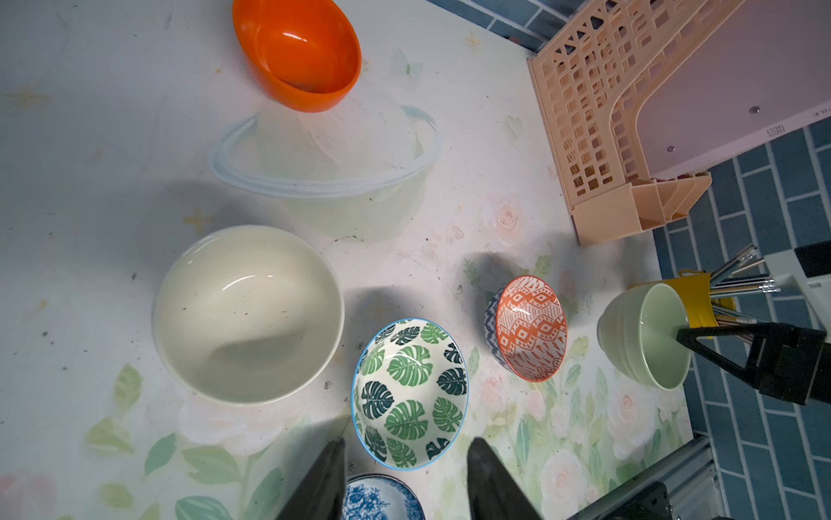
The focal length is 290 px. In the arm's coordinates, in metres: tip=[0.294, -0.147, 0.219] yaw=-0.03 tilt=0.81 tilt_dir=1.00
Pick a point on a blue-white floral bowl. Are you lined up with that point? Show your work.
Blue-white floral bowl: at (379, 497)
Going straight down, the gripper lands at: (303, 376)
Error right in the image ≈ 0.071 m
Error up in the image ≈ -0.104 m
Image right, in the arm's axes = (cos(yaw), sin(yaw)) = (cos(-0.03), sin(-0.03)) = (1.000, -0.030)
Image up, in the arm's axes = (-sin(yaw), cos(yaw)) = (0.030, 1.000)
Move = error right × image right + error up × image up = 0.071 × (1.000, -0.030) + (-0.104) × (0.030, 1.000) = (0.068, -0.106) m
New position = tip + move = (0.294, -0.147) + (0.068, -0.106) = (0.362, -0.253) m
Length of the move = √(0.068² + (-0.106)²) = 0.126 m
Lined up (within 0.02 m)? 0.126 ≥ 0.02, so no
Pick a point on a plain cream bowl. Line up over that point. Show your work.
Plain cream bowl: at (249, 298)
Going straight down, the gripper lands at: (303, 376)
Error right in the image ≈ -0.051 m
Error up in the image ≈ 0.063 m
Image right, in the arm's axes = (cos(yaw), sin(yaw)) = (cos(-0.03), sin(-0.03)) = (1.000, -0.030)
Image up, in the arm's axes = (-sin(yaw), cos(yaw)) = (0.030, 1.000)
Move = error right × image right + error up × image up = -0.051 × (1.000, -0.030) + 0.063 × (0.030, 1.000) = (-0.049, 0.065) m
New position = tip + move = (0.294, -0.147) + (-0.049, 0.065) = (0.245, -0.082) m
Length of the move = √((-0.049)² + 0.065²) = 0.081 m
Lined up to begin with (within 0.02 m)? 0.081 ≥ 0.02, so no
